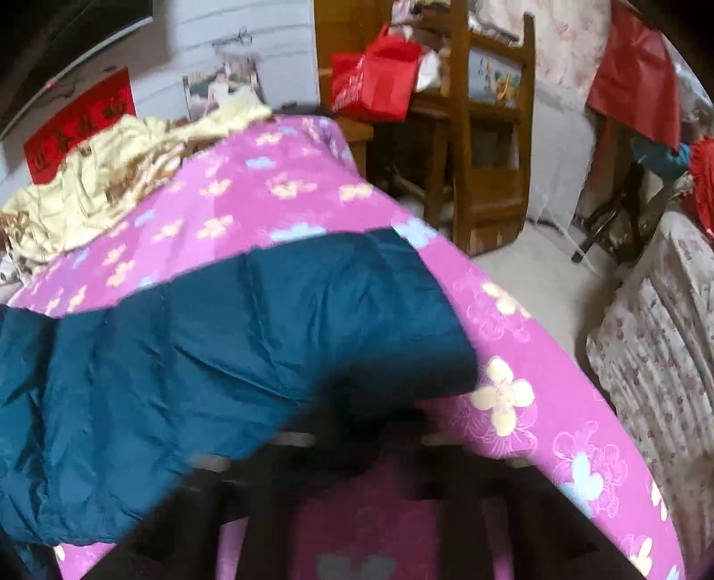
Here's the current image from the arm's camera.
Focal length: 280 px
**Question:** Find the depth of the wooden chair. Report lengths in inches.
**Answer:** 28.2

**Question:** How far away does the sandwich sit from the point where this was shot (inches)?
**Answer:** can't see any sandwich

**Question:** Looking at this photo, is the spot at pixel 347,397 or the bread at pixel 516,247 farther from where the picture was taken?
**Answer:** not in frame

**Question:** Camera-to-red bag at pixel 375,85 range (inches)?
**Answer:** 21.6

